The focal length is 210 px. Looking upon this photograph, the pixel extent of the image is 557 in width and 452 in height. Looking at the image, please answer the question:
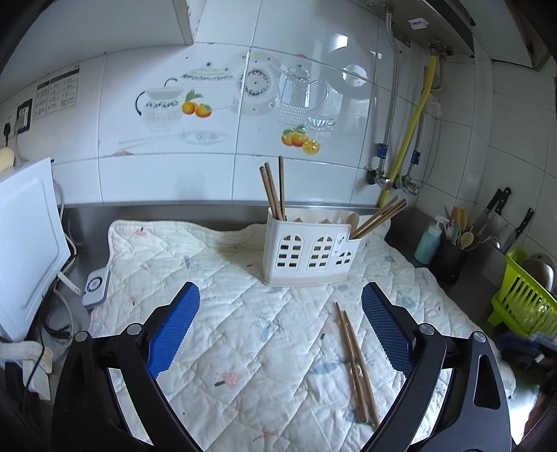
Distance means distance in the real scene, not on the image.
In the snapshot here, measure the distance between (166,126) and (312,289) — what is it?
44.8 cm

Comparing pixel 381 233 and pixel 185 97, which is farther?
pixel 381 233

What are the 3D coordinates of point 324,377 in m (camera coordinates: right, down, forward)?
(0.061, 0.214, 0.240)

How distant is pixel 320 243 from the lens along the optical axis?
15.12 inches

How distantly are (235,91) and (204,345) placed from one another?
0.465 metres

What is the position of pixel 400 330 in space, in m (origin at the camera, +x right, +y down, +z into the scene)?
(0.048, 0.042, 0.069)

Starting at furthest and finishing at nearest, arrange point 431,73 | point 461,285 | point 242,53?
1. point 461,285
2. point 431,73
3. point 242,53

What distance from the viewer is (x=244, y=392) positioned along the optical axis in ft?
0.681

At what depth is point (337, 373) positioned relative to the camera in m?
0.247

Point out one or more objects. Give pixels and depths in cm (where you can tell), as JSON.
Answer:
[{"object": "teal bottle", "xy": [428, 243], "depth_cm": 55.0}, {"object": "quilted cloth", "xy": [226, 348], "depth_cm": 26.6}, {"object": "power strip", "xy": [96, 289]}, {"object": "white plastic utensil holder", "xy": [310, 254], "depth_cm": 39.1}, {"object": "white board", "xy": [28, 243]}, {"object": "green rack", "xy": [522, 299]}]

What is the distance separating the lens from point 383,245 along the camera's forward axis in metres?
0.627

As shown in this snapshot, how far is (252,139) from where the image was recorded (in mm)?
437

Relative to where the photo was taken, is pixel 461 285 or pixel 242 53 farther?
pixel 461 285

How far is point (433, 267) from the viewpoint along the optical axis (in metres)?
0.542

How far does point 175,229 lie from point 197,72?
34.1 cm

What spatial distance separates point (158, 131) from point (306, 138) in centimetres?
33.1

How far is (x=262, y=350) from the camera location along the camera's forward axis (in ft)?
0.900

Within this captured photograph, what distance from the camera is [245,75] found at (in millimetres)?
364
